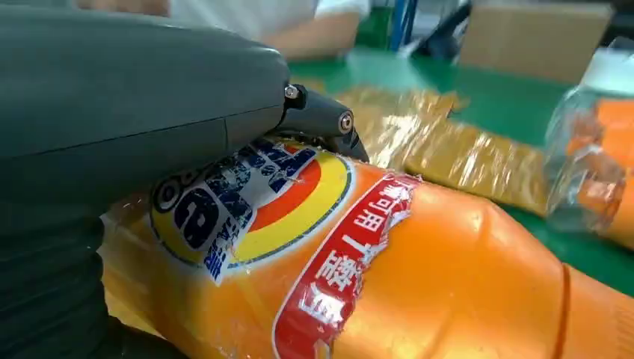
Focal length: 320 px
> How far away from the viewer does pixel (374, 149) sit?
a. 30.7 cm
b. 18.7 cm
a
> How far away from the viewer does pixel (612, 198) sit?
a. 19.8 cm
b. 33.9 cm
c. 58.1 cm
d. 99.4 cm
a
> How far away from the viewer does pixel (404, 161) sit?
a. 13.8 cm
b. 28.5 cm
b
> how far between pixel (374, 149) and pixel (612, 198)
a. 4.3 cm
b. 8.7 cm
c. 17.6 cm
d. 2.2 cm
c
